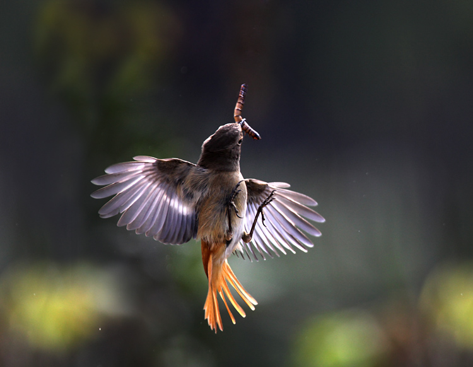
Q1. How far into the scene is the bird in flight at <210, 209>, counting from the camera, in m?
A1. Close to 0.481 meters.

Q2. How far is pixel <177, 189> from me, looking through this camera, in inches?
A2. Roughly 19.0 inches.

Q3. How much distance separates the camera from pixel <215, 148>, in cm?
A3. It's 46.3 centimeters away.

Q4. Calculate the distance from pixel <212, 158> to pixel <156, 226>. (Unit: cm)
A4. Approximately 6.2 centimeters.

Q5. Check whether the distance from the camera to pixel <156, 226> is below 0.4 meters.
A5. No

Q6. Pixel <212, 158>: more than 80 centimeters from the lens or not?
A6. No

